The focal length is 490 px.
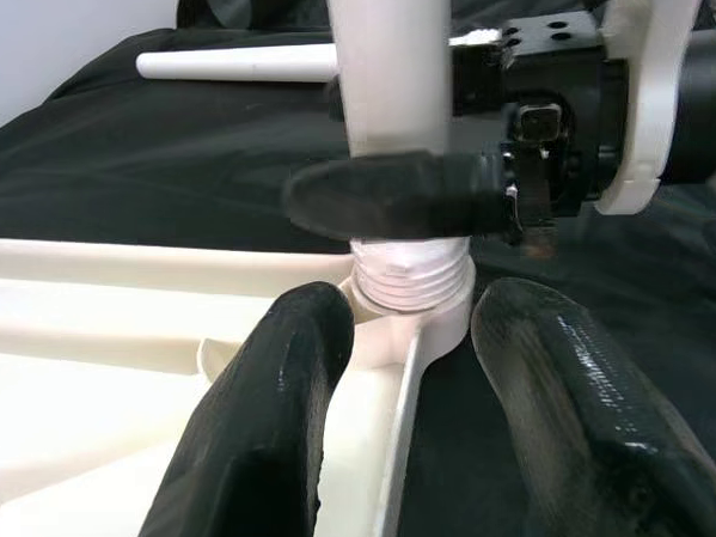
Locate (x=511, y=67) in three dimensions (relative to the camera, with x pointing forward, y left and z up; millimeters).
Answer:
(146, -46, 60)

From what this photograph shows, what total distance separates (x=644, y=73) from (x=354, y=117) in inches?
3.24

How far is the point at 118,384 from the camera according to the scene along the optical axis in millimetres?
227

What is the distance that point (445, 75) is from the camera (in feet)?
0.470

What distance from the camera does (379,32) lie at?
132 millimetres

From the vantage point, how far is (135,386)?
22.4 centimetres

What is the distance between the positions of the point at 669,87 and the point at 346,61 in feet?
0.296

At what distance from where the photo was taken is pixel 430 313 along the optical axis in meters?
0.189

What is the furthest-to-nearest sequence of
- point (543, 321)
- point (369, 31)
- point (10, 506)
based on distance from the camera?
point (10, 506) → point (369, 31) → point (543, 321)

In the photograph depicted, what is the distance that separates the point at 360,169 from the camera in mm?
137

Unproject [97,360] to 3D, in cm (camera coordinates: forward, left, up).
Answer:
(23.7, 12.5, -4.4)

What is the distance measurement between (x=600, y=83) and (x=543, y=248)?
0.171ft

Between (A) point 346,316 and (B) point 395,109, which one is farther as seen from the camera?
(B) point 395,109

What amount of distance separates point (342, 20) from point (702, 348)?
7.77 inches

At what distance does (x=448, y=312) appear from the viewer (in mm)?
192

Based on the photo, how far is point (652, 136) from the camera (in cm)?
13.8

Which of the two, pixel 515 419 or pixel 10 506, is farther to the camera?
pixel 10 506

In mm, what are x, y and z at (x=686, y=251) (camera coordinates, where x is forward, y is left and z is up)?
(243, -167, 8)

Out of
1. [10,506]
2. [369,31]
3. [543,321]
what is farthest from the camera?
[10,506]

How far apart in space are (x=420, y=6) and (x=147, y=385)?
0.191 metres

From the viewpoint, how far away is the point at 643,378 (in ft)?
0.214

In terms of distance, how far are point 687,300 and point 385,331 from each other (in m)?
0.146
